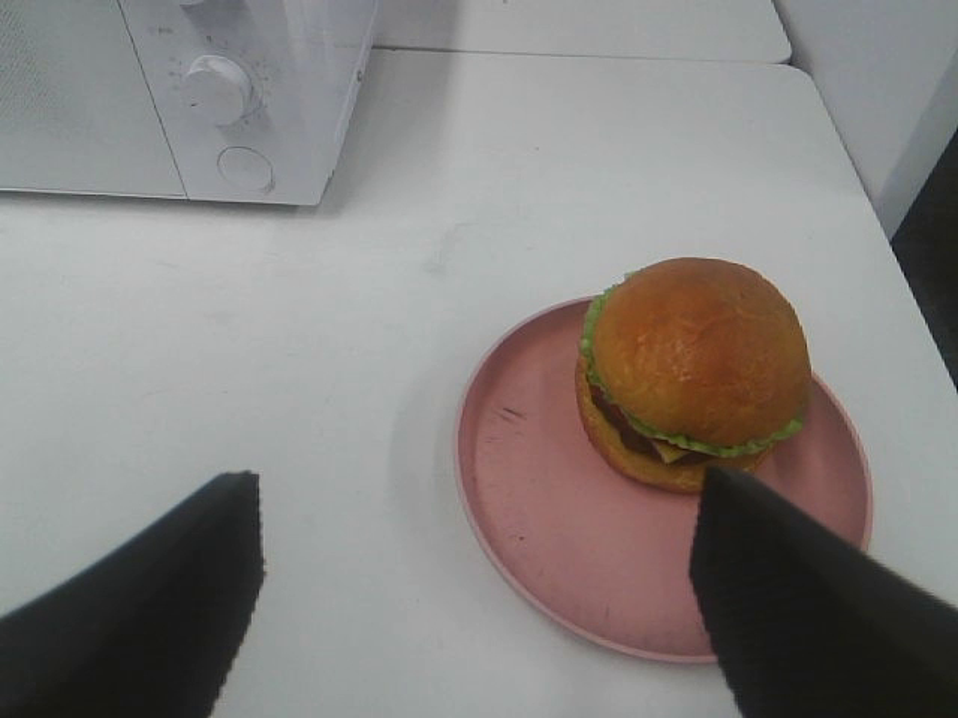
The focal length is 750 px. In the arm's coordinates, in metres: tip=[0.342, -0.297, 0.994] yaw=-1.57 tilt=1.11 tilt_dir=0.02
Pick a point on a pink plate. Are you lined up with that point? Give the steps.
Pink plate: pixel (593, 545)
Where the gripper would land if lowered vertically: below the picture
Gap right in the picture ≈ 0.052 m
Gap up in the picture ≈ 0.112 m
Picture right, in the arm's axes = (cos(yaw), sin(yaw)) = (cos(-1.57), sin(-1.57)) = (0.001, -1.000)
Picture up, in the arm's axes = (-sin(yaw), cos(yaw)) = (1.000, 0.001)
Move = gap right × picture right + gap up × picture up = 0.052 × (0.001, -1.000) + 0.112 × (1.000, 0.001) = (0.112, -0.052) m
Goal = tip + move = (0.342, -0.297) + (0.112, -0.052) = (0.454, -0.349) m
Distance to move = √(0.112² + (-0.052)²) = 0.123 m
Lined up (within 0.02 m)? 0.123 ≥ 0.02, so no
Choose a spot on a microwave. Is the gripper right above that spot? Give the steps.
Microwave: pixel (217, 100)
Where the gripper would land if lowered vertically: below the picture
Gap right in the picture ≈ -0.148 m
Gap up in the picture ≈ 0.332 m
Picture right, in the arm's axes = (cos(yaw), sin(yaw)) = (cos(-1.57), sin(-1.57)) = (0.001, -1.000)
Picture up, in the arm's axes = (-sin(yaw), cos(yaw)) = (1.000, 0.001)
Move = gap right × picture right + gap up × picture up = -0.148 × (0.001, -1.000) + 0.332 × (1.000, 0.001) = (0.332, 0.148) m
Goal = tip + move = (0.342, -0.297) + (0.332, 0.148) = (0.674, -0.149) m
Distance to move = √(0.332² + 0.148²) = 0.363 m
Lined up (within 0.02 m)? 0.363 ≥ 0.02, so no
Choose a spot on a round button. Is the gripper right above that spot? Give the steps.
Round button: pixel (244, 168)
Where the gripper would land if lowered vertically: below the picture
Gap right in the picture ≈ -0.150 m
Gap up in the picture ≈ 0.349 m
Picture right, in the arm's axes = (cos(yaw), sin(yaw)) = (cos(-1.57), sin(-1.57)) = (0.001, -1.000)
Picture up, in the arm's axes = (-sin(yaw), cos(yaw)) = (1.000, 0.001)
Move = gap right × picture right + gap up × picture up = -0.150 × (0.001, -1.000) + 0.349 × (1.000, 0.001) = (0.349, 0.150) m
Goal = tip + move = (0.342, -0.297) + (0.349, 0.150) = (0.691, -0.147) m
Distance to move = √(0.349² + 0.150²) = 0.380 m
Lined up (within 0.02 m)? 0.380 ≥ 0.02, so no
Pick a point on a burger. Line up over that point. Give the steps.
Burger: pixel (693, 373)
Where the gripper would land if lowered vertically: below the picture
Gap right in the picture ≈ 0.088 m
Gap up in the picture ≈ 0.140 m
Picture right, in the arm's axes = (cos(yaw), sin(yaw)) = (cos(-1.57), sin(-1.57)) = (0.001, -1.000)
Picture up, in the arm's axes = (-sin(yaw), cos(yaw)) = (1.000, 0.001)
Move = gap right × picture right + gap up × picture up = 0.088 × (0.001, -1.000) + 0.140 × (1.000, 0.001) = (0.140, -0.088) m
Goal = tip + move = (0.342, -0.297) + (0.140, -0.088) = (0.482, -0.385) m
Distance to move = √(0.140² + (-0.088)²) = 0.165 m
Already lined up (within 0.02 m)? 0.165 ≥ 0.02, so no
